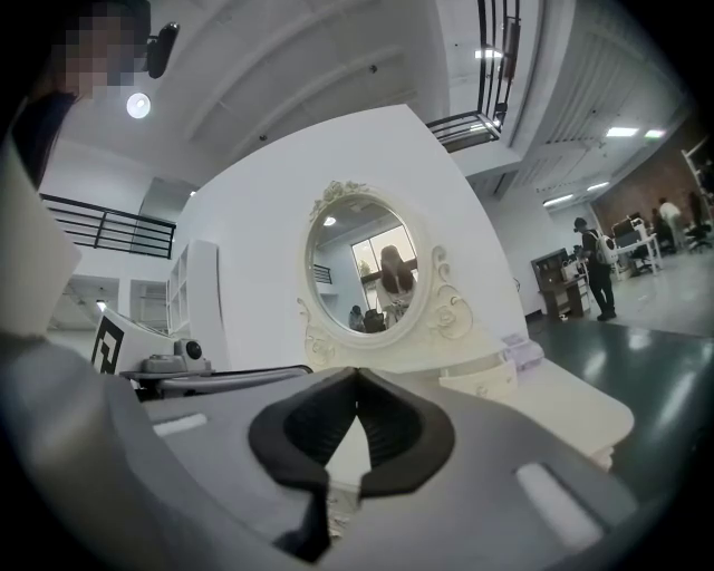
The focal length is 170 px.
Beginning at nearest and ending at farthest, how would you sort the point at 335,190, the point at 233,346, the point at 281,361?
the point at 335,190 → the point at 281,361 → the point at 233,346

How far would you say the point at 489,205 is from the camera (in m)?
2.608

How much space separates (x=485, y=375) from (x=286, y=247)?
928mm

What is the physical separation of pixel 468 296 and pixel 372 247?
1.306ft

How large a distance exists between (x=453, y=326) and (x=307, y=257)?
647mm

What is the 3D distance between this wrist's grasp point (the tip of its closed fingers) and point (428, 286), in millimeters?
483

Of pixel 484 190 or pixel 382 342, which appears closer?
pixel 382 342

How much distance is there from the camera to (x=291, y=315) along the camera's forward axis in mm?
765

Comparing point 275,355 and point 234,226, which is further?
point 234,226

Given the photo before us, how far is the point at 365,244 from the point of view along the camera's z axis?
2.224ft

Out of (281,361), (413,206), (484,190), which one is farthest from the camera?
(484,190)

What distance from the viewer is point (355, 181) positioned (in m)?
0.660

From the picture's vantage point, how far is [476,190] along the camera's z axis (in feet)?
7.641

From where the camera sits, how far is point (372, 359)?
592mm

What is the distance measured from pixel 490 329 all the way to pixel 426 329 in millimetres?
213

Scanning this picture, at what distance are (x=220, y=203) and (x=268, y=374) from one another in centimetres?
196.4

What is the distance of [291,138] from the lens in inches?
37.95

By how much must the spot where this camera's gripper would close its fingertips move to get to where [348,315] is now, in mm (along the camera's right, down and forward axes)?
(-32, 64, 574)

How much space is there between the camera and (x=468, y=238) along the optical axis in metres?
0.516

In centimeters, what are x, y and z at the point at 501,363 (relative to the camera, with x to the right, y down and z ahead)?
(34.8, 18.6, 31.4)

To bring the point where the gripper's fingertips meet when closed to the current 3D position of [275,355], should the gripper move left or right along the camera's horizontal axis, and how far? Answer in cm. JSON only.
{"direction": "left", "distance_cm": 43.2}

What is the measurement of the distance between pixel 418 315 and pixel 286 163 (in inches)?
47.79

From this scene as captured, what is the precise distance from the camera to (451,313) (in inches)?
19.05

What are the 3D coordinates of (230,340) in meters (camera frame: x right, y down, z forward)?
(-0.921, 0.392, 1.011)

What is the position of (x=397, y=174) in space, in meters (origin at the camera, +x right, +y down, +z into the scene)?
(0.168, -0.476, 0.626)

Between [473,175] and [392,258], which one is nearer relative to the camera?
[392,258]

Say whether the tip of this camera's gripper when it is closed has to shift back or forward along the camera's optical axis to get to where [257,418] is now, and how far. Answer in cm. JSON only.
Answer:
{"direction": "back", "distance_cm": 6.3}
